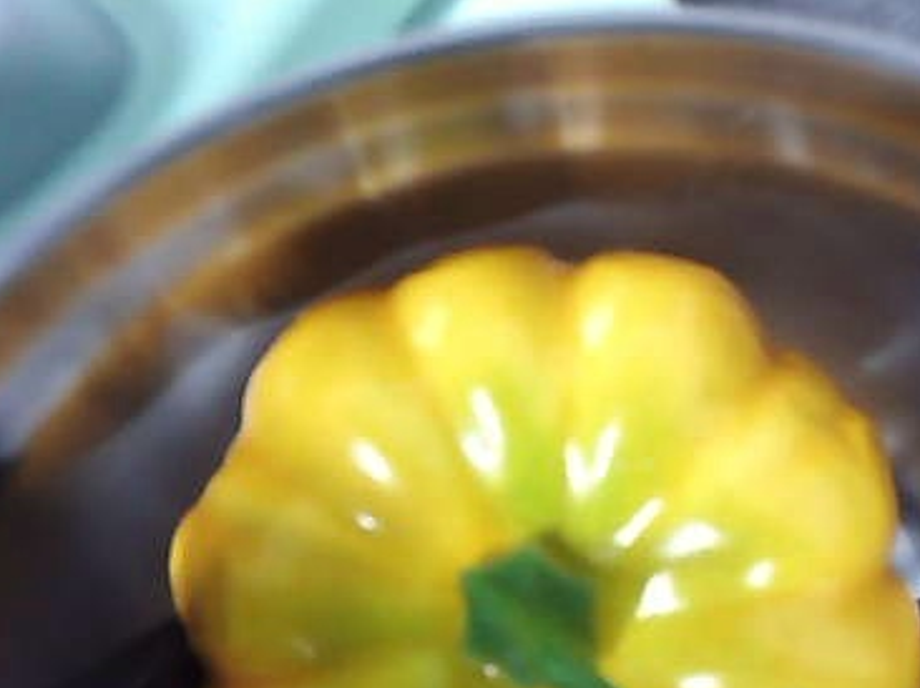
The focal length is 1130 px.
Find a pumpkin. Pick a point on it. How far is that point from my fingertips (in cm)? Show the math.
Where the fingertips would meet: at (561, 644), depth ~ 12.3 cm
Pumpkin: at (549, 613), depth ~ 10.1 cm
Ahead = object depth - fingertip depth = 10.1 - 12.3 = -2.2 cm
Right of the fingertips ~ -0.1 cm
Down from the fingertips ~ -0.8 cm
Distance = sqrt(ahead**2 + right**2 + down**2) = sqrt((-2.2)**2 + (-0.1)**2 + (-0.8)**2) = 2.3 cm
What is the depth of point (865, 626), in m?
0.104
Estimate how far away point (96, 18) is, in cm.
14.4
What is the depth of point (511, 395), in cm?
10.9
